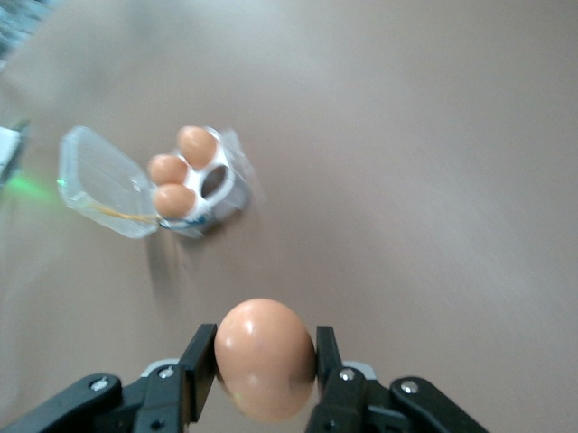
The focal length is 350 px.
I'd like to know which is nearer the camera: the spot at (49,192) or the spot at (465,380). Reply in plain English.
Closer: the spot at (465,380)

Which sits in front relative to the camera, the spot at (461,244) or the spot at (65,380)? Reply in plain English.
The nearer one is the spot at (461,244).

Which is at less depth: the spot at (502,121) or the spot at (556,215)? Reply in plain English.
I'd say the spot at (556,215).

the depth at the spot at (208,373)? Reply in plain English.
I'd say 5.5 inches.

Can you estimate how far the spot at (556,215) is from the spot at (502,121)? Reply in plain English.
Close to 3.4 inches.

